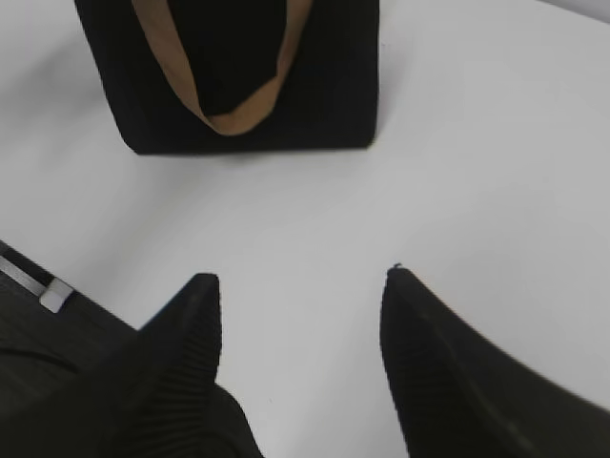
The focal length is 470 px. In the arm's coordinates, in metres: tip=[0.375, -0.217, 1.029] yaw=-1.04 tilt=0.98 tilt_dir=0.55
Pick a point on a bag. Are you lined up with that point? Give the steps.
Bag: pixel (225, 52)
Where the gripper would land if lowered straight down: (304, 432)
Gap right in the image ~ -0.059 m
Gap up in the image ~ 0.263 m
Image right, in the arm's axes = (cos(yaw), sin(yaw)) = (cos(-1.04), sin(-1.04)) = (0.506, -0.862)
Image up, in the arm's axes = (-sin(yaw), cos(yaw)) = (0.862, 0.506)
Move = gap right * image right + gap up * image up = -0.059 * (0.506, -0.862) + 0.263 * (0.862, 0.506) = (0.197, 0.184) m
Target = tip + move = (0.375, -0.217) + (0.197, 0.184) = (0.572, -0.033) m
Distance to move = sqrt(0.197**2 + 0.184**2) = 0.270 m
Lined up (within 0.02 m)? 0.270 >= 0.02, so no
